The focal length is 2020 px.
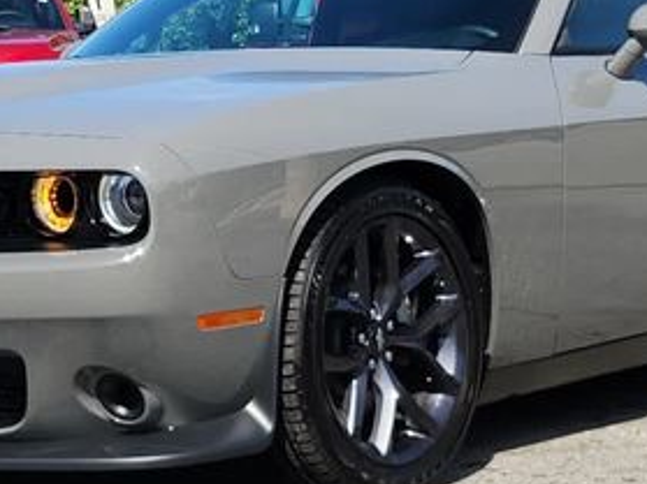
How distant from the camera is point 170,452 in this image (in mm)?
4108

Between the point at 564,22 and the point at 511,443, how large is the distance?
1.08 metres

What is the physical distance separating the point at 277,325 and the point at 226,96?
531 mm

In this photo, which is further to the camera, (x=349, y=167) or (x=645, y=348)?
(x=645, y=348)

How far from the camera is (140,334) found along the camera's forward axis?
13.1ft

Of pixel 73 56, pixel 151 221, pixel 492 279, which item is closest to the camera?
pixel 151 221

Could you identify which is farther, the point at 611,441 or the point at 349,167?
the point at 611,441

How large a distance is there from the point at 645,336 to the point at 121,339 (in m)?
1.77

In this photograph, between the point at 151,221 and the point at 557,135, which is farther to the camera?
the point at 557,135

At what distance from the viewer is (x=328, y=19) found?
5.25 meters

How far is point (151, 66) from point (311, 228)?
95 centimetres

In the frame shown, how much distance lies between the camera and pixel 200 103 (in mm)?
4290

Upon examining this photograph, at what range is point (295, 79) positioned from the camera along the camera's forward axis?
181 inches

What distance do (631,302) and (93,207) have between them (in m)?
1.67

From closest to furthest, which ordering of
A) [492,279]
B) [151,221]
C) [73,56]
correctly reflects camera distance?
[151,221] → [492,279] → [73,56]

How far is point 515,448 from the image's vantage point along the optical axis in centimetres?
512

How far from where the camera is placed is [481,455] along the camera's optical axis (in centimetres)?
503

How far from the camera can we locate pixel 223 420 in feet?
13.6

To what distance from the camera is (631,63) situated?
5.12 m

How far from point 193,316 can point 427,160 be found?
773mm

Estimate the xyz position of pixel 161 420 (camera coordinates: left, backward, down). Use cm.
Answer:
(33, -412, 36)

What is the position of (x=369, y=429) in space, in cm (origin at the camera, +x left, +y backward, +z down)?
(-10, -447, 42)

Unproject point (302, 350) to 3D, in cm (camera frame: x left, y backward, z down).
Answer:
(4, -422, 23)
